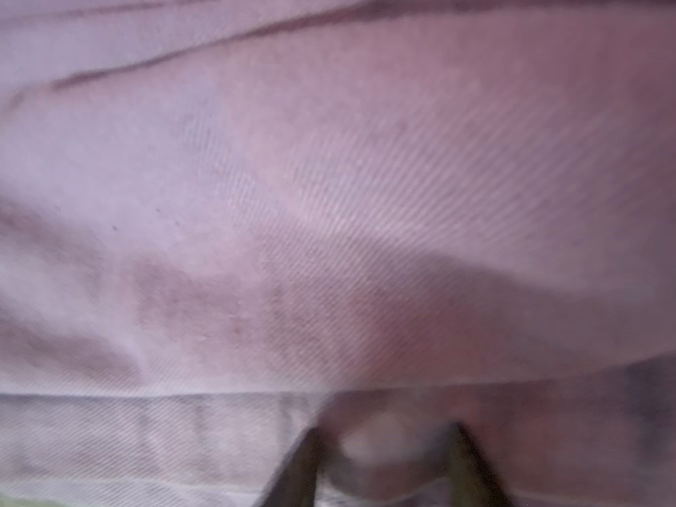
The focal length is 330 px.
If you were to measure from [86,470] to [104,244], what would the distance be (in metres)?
0.073

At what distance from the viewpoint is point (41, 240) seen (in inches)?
4.48

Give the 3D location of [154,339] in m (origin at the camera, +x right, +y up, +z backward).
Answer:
(-0.054, -0.024, -0.107)

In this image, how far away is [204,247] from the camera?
4.02 inches

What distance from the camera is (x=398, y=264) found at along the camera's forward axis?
9.0cm

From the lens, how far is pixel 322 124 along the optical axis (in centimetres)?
8.5

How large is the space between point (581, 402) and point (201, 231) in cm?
11.5

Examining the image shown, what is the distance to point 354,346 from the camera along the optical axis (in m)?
0.094

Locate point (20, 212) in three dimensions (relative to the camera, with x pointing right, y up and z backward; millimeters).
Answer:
(-95, 11, -115)

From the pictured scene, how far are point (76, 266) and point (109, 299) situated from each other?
0.014m

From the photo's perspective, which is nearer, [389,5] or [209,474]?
[389,5]

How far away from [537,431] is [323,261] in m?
0.074

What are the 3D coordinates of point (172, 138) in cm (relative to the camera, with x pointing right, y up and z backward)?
(-4.4, 2.9, -9.8)

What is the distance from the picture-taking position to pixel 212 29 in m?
0.097

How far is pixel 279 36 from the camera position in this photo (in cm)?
8.7

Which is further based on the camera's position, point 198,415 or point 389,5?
point 198,415

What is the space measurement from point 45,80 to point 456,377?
144 mm

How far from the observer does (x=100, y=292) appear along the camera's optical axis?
11.0cm

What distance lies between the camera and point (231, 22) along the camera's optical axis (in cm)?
9.5

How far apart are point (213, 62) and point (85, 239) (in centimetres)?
6.4
